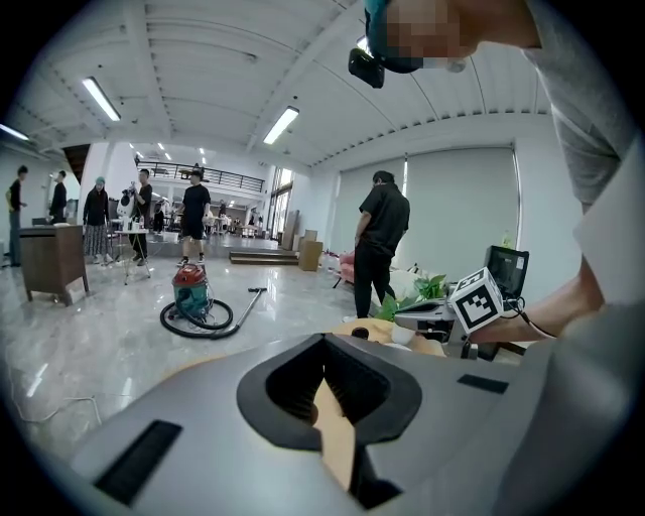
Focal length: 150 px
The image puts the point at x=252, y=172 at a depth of 567 centimeters.
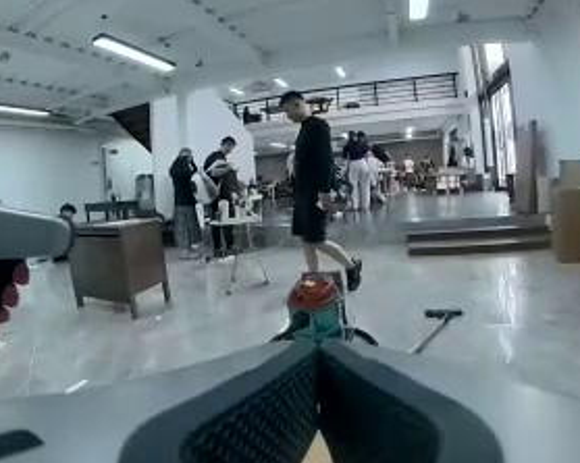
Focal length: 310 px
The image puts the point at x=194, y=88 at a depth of 451 centimeters.
